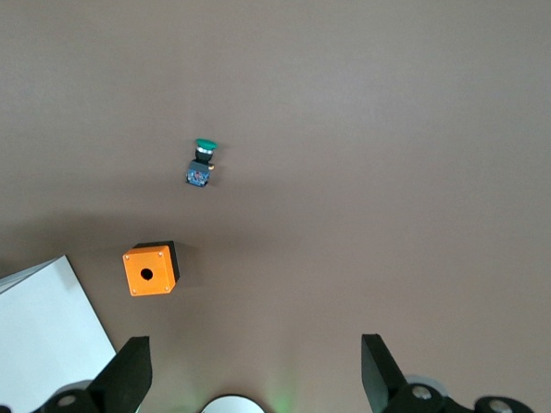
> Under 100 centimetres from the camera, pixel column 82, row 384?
yes
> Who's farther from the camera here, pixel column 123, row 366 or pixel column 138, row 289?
pixel column 138, row 289
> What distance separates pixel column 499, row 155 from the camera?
62.9 centimetres
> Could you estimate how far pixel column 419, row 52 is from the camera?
59.5 centimetres
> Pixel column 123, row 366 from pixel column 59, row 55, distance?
65.3 centimetres
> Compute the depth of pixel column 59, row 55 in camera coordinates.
60.6 centimetres
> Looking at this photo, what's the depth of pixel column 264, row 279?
68.8 centimetres
